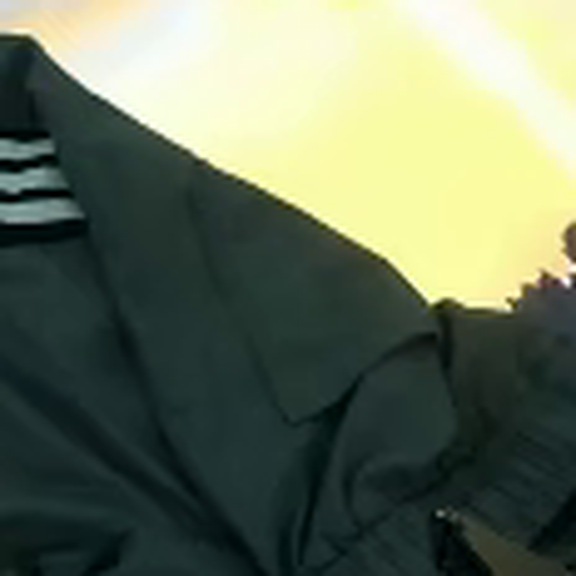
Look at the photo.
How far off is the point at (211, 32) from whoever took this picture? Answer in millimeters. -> 664 millimeters
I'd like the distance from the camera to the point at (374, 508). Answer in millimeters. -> 566 millimeters
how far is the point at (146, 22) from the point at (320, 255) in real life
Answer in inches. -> 6.7 inches
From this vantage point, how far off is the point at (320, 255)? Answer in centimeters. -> 60.4 centimeters
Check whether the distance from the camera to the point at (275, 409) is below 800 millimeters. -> Yep
